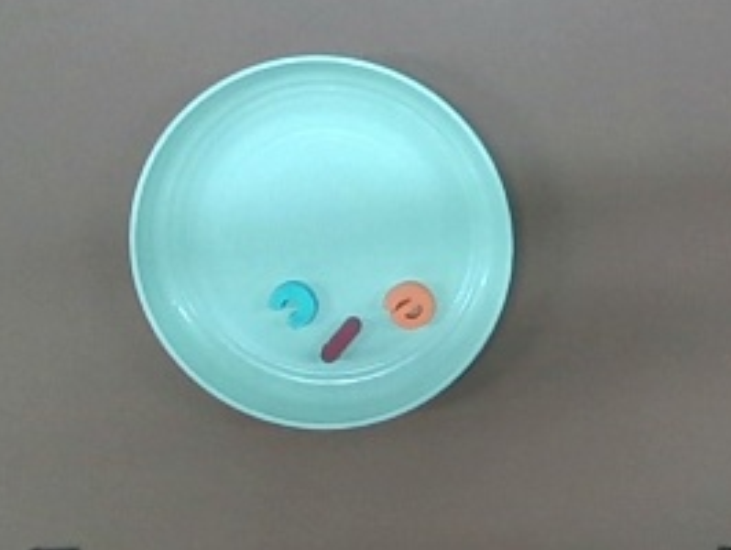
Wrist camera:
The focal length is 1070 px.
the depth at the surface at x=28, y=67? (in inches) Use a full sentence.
In camera coordinates, the surface at x=28, y=67 has a depth of 22.5 in.
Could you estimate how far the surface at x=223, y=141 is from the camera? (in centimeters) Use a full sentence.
Along the camera's viewing axis, the surface at x=223, y=141 is 56.3 cm out.
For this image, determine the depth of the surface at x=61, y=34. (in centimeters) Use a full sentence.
The range from the camera to the surface at x=61, y=34 is 56.5 cm.
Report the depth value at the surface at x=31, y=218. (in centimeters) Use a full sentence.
The distance from the camera to the surface at x=31, y=218 is 59.2 cm.
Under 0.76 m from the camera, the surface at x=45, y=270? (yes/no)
yes
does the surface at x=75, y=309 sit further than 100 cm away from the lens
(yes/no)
no
